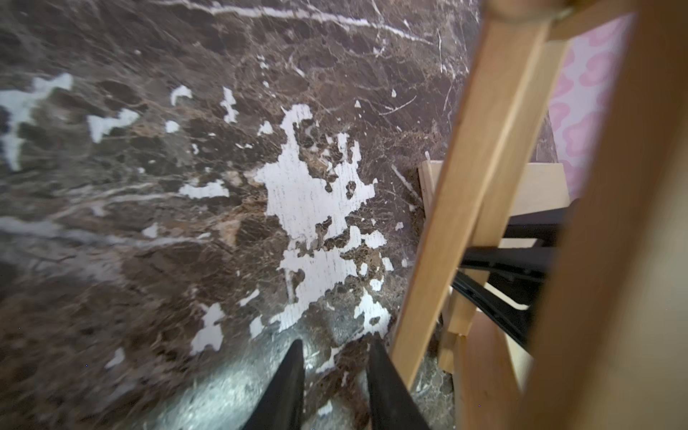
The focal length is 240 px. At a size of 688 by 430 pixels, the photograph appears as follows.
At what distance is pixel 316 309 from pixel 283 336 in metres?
0.026

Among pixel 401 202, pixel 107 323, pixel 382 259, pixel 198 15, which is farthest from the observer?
pixel 401 202

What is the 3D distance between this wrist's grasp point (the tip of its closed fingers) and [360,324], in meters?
0.088

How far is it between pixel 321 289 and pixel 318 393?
6.0 centimetres

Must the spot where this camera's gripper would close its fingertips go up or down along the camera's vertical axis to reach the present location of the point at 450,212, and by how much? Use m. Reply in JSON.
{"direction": "up", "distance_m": 0.051}

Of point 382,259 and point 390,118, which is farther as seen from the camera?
point 390,118

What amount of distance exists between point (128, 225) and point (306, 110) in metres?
0.124

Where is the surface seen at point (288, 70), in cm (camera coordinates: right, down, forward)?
(-3.3, -9.5, 17.0)

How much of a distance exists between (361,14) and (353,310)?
9.58 inches

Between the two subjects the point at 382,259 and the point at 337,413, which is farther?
the point at 382,259

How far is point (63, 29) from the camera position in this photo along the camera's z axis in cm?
10.8

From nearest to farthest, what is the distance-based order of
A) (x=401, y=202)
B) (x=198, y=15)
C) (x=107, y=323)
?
(x=107, y=323) < (x=198, y=15) < (x=401, y=202)

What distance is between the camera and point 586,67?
0.523m

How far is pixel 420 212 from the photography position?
0.233m

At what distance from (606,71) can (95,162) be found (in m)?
0.821

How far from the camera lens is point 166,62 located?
12.8 centimetres

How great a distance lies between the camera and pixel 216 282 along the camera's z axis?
129 millimetres

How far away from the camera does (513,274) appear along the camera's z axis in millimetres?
121

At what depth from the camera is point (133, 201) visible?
114mm

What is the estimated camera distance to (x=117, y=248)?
4.27 inches

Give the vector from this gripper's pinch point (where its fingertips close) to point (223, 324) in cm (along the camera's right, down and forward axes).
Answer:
(-6.0, 0.5, 3.3)

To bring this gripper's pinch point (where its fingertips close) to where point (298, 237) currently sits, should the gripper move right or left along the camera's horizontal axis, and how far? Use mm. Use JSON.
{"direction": "left", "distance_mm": 25}

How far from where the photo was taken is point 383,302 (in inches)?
7.56

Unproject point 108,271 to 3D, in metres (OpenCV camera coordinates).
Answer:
(-0.100, 0.024, 0.106)

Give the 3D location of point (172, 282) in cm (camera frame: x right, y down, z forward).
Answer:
(-8.0, 3.1, 11.8)

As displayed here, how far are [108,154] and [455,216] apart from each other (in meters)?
0.150

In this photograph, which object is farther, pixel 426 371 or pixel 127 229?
pixel 426 371
